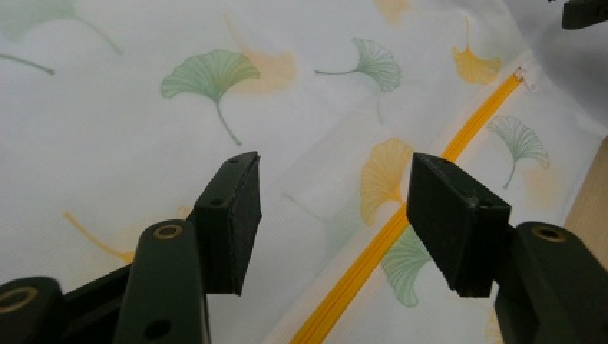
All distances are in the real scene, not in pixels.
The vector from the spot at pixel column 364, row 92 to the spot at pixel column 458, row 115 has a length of 8 cm.
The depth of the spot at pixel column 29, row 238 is 13 cm.
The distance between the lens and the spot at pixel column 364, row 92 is 21 cm.
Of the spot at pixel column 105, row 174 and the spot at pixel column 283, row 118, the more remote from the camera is the spot at pixel column 283, row 118.
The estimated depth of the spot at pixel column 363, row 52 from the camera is 22 cm.
